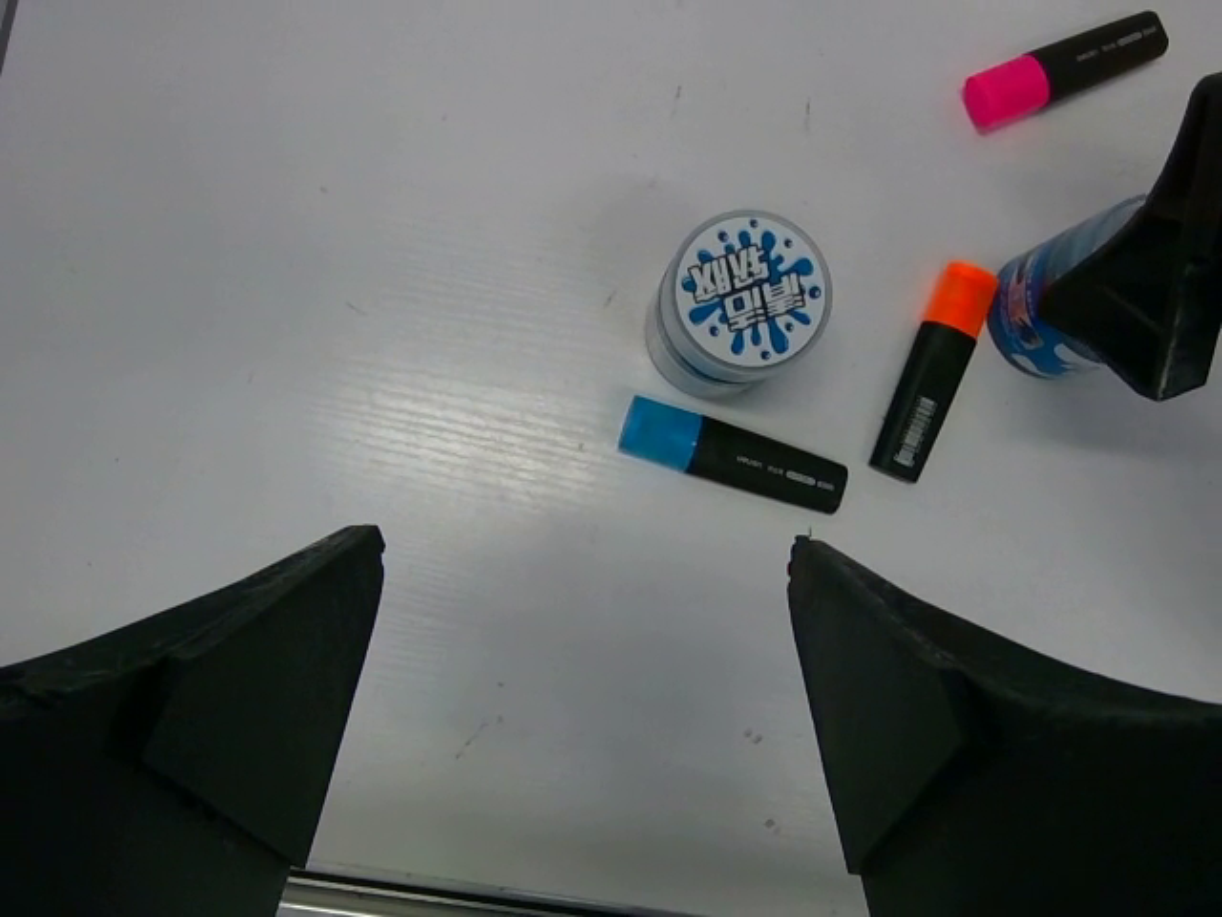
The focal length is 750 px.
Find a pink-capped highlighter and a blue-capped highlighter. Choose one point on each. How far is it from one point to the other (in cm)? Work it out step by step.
Pink-capped highlighter: at (1012, 90), depth ≈ 35.3 cm
Blue-capped highlighter: at (694, 444), depth ≈ 33.2 cm
Offset in the image plane ≈ 22.9 cm
Depth offset = 35.3 - 33.2 = 2.1 cm
Straight-line distance = sqrt(offset in the image plane^2 + depth offset^2) = sqrt(22.9^2 + 2.1^2) = 23.0 cm
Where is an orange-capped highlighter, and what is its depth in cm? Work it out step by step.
Pixel: (944, 344)
Edges: (892, 475), (975, 266)
Apparent size = sqrt((975 - 892)^2 + (475 - 266)^2) = 225 px
Real size ≈ 10.5 cm
Distance from the camera = focal length * real size / apparent size = 750 * 10.5 / 225 = 35.0 cm
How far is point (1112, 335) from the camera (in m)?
0.28
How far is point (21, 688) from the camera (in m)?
0.07
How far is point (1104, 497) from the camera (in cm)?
36.1
